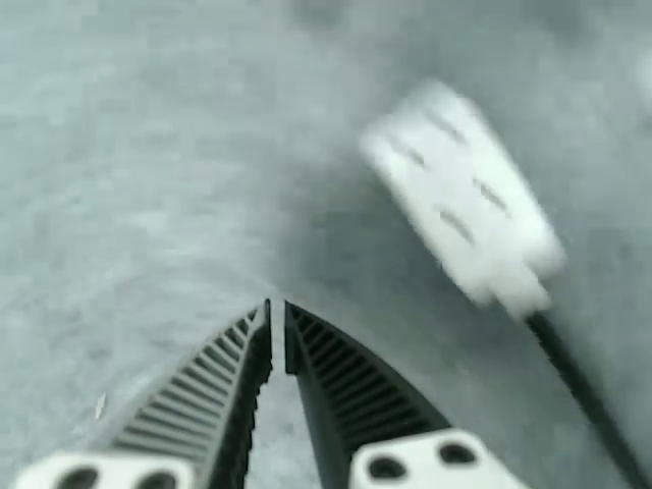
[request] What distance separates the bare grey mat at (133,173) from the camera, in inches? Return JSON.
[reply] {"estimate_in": 6.0}
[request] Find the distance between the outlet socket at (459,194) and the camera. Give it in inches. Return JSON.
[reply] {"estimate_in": 4.4}
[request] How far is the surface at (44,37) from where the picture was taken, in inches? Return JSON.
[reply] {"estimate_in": 6.0}
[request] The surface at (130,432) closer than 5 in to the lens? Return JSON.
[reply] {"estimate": true}
